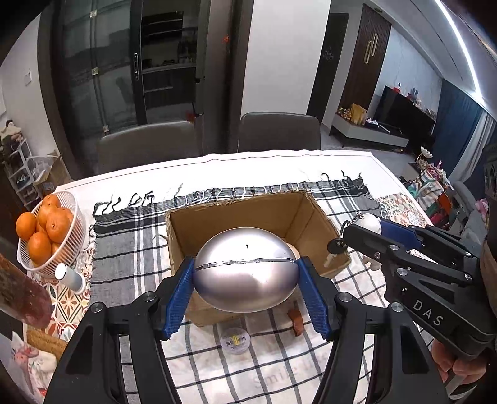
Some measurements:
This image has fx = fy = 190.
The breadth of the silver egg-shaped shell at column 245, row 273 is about 0.06 meters.
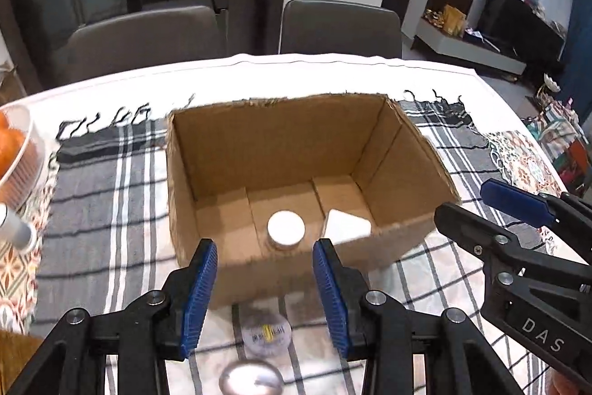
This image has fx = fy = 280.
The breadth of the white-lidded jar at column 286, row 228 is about 0.04 meters.
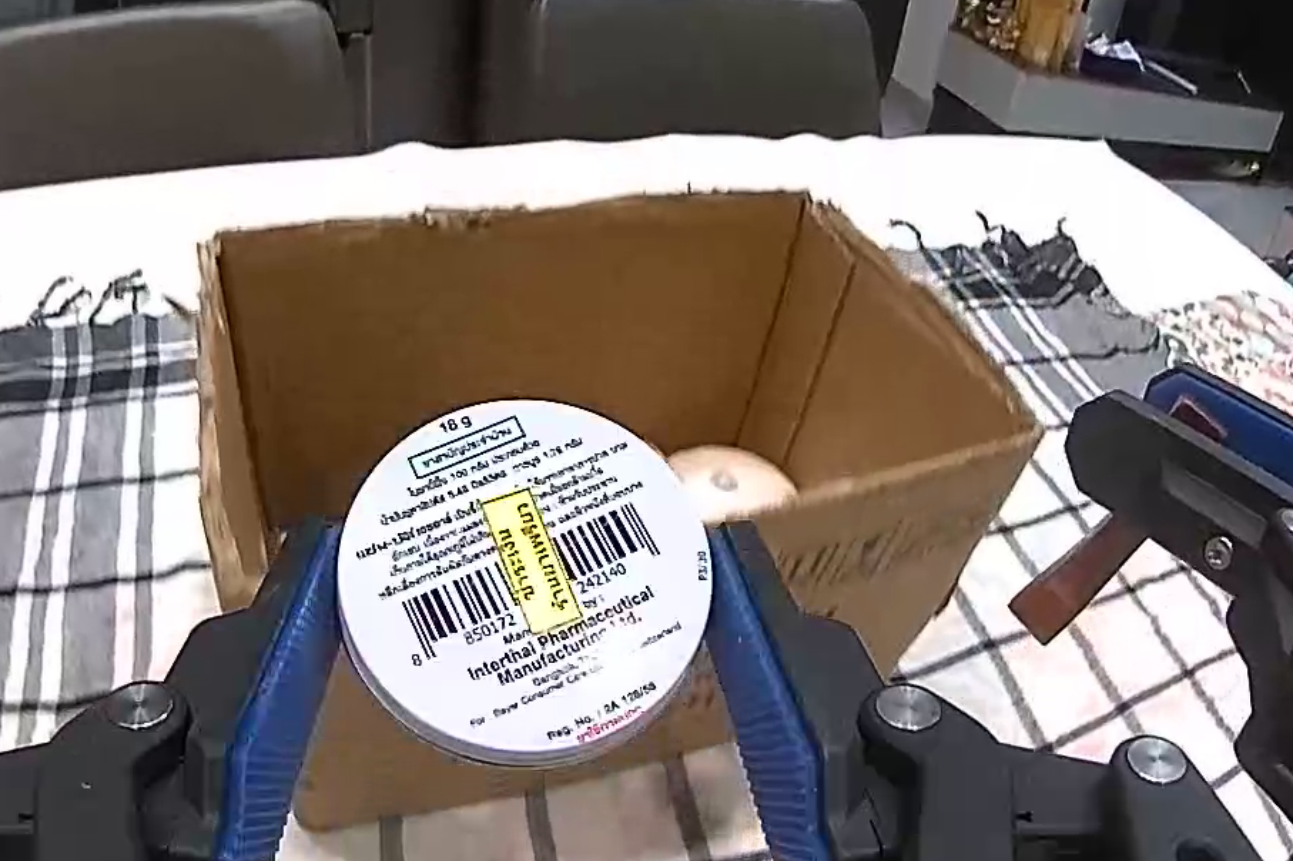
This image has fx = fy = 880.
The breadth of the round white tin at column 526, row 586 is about 0.05 meters.
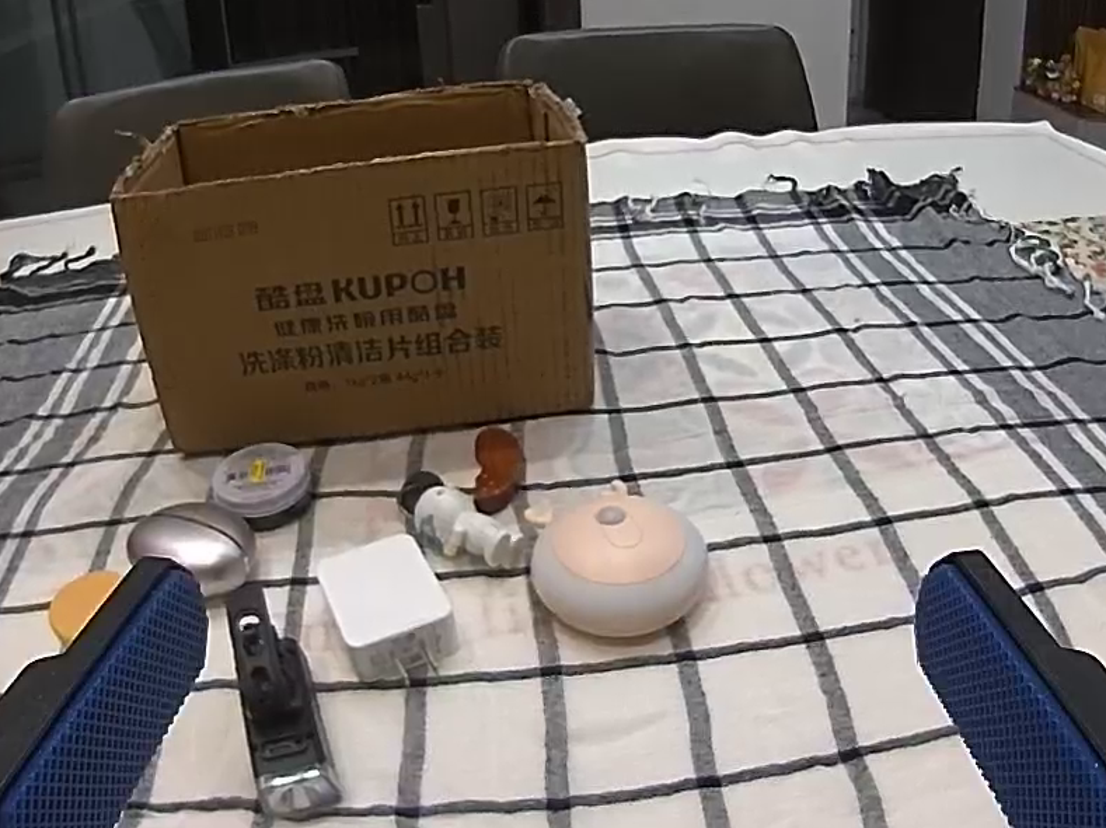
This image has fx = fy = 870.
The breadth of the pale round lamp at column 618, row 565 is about 0.07 meters.
